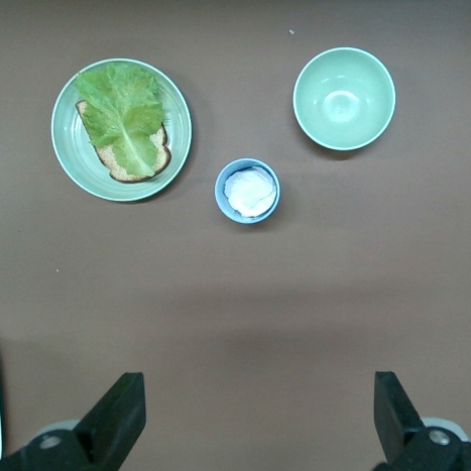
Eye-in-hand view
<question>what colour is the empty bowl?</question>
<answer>light green</answer>
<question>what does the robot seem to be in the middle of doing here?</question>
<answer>making a sandwich</answer>
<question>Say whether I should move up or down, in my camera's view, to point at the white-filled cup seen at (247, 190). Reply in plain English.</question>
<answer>For the jaws to point directly at the white-filled cup seen at (247, 190), the camera frame direction is up.</answer>
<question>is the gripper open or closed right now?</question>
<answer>open</answer>
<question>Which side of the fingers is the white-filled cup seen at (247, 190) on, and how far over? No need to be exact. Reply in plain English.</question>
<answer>For the fingers to line up with the white-filled cup seen at (247, 190), the hand should shift 42 mm to the left.</answer>
